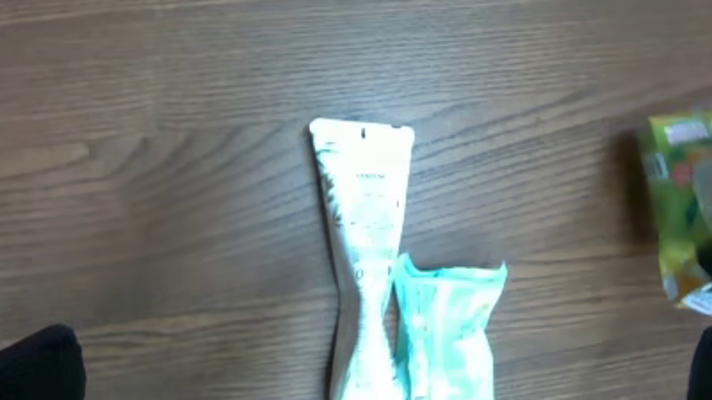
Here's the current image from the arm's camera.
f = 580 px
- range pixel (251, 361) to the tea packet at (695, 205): 31.9 cm
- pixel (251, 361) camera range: 40.6 cm
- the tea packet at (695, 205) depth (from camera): 38.1 cm
